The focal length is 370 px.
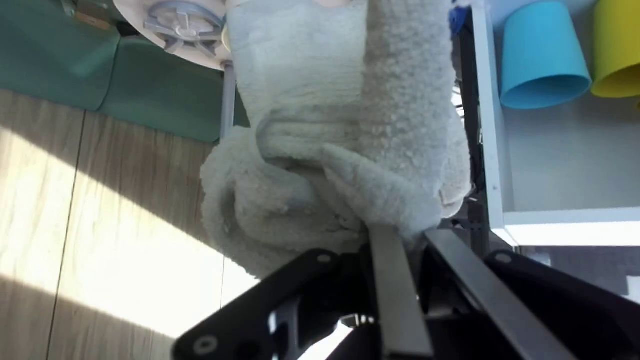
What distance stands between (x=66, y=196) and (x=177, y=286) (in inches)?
31.21

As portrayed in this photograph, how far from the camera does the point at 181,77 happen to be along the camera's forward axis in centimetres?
213.0

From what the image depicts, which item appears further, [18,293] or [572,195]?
[18,293]

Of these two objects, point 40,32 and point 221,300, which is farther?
point 221,300

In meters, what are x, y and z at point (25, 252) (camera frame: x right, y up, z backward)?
(-1.461, -0.349, -1.809)

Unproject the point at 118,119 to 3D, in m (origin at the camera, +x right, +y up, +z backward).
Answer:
(-1.166, 0.357, -2.107)

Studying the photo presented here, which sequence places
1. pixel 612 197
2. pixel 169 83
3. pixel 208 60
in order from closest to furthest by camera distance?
pixel 612 197 < pixel 208 60 < pixel 169 83

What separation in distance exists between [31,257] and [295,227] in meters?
2.229

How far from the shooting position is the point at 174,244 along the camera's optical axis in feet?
7.403

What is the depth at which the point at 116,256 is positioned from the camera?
2.047 metres

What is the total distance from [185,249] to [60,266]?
63.9 cm

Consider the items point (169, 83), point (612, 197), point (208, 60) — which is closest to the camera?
point (612, 197)

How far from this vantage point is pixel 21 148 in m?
1.832

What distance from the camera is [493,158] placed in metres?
0.262

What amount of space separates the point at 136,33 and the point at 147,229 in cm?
109.9

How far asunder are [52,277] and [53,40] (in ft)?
3.855

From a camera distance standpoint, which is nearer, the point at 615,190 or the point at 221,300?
the point at 615,190

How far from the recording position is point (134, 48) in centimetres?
195.4

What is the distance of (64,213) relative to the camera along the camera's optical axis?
75.67 inches

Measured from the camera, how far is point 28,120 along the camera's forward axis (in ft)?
6.089

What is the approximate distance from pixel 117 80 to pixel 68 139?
40.7 centimetres

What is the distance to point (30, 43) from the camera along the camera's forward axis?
5.659 ft

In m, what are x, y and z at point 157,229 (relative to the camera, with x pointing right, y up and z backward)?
(-0.983, -0.284, -2.198)
